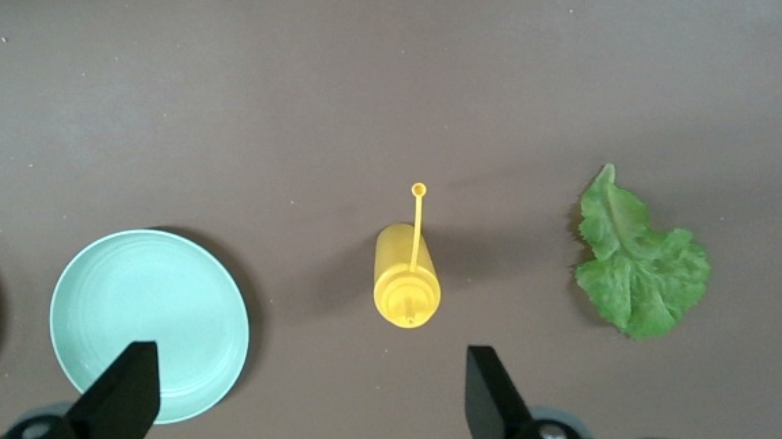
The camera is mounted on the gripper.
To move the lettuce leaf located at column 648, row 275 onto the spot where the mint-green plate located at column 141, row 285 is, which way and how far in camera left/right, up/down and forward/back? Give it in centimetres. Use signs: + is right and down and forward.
-49.5, 1.6, 3.2
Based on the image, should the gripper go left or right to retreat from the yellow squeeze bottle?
left
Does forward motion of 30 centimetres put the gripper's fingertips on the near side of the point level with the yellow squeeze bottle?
No
